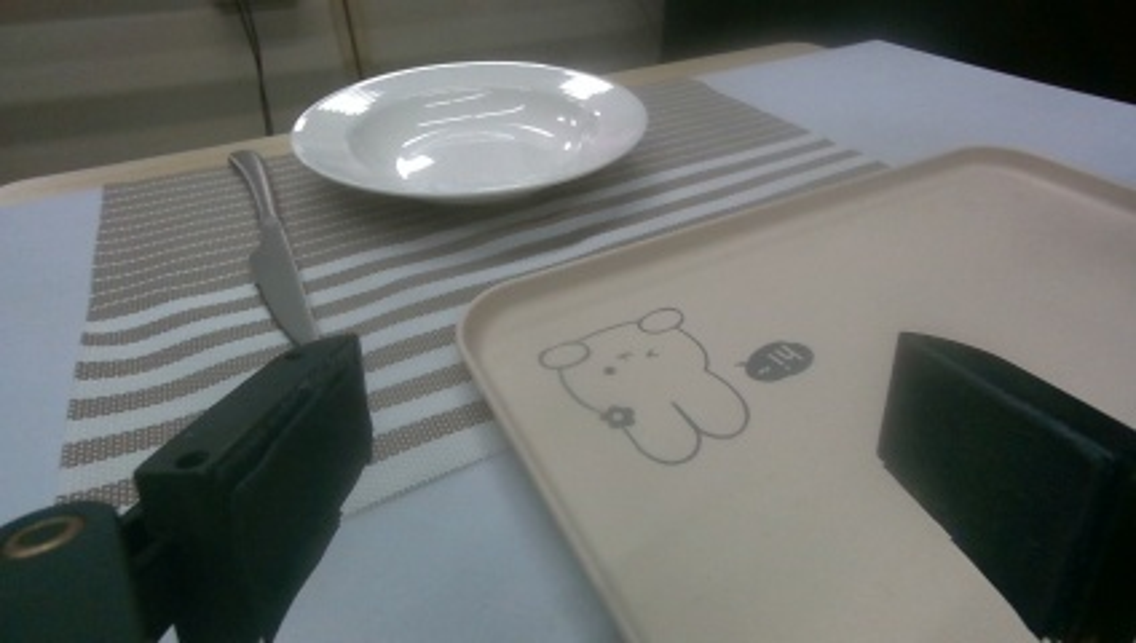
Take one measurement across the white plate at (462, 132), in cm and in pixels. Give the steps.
Real size ≈ 20.3 cm
Opposite edges: (293, 131), (644, 131)
Size in pixels = 644 − 293 = 351 px
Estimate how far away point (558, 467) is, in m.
0.191
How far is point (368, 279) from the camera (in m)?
0.276
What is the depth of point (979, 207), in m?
0.330
